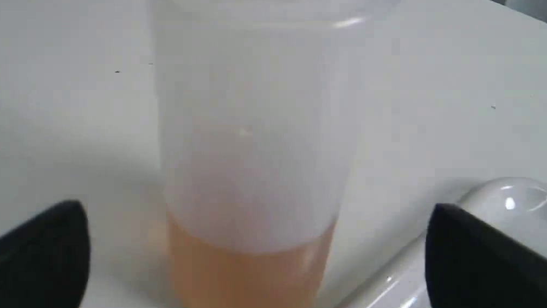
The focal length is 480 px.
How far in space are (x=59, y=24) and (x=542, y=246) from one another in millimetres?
335

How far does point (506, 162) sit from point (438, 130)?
0.04 meters

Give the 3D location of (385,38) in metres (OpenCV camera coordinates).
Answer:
(0.091, -0.094, 0.394)

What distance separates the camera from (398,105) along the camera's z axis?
13.04 inches

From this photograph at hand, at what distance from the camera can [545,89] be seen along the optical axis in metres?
0.37

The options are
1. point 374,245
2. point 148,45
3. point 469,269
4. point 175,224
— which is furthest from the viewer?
point 148,45

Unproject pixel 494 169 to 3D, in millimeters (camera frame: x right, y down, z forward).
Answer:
(132, 9, 298)

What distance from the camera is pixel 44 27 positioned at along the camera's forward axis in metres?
0.34

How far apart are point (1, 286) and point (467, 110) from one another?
0.32 m

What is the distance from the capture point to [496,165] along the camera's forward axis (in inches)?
11.85

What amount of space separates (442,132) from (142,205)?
19.4cm

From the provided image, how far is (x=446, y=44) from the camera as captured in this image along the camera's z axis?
0.40 metres

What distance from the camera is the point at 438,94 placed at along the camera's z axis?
347 mm

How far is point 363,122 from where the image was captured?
0.31 m

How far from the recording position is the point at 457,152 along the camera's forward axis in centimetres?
30.5

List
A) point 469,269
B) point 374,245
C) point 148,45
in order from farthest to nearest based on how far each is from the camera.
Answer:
point 148,45 > point 374,245 > point 469,269

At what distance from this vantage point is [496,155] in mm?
308

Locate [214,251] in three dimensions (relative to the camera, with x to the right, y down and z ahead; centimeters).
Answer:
(-2.0, 3.3, 16.3)

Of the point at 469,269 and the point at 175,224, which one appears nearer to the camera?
the point at 469,269

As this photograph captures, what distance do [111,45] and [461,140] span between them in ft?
0.79

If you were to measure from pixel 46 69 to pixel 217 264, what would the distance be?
0.21 metres

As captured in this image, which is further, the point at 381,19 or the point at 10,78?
the point at 381,19
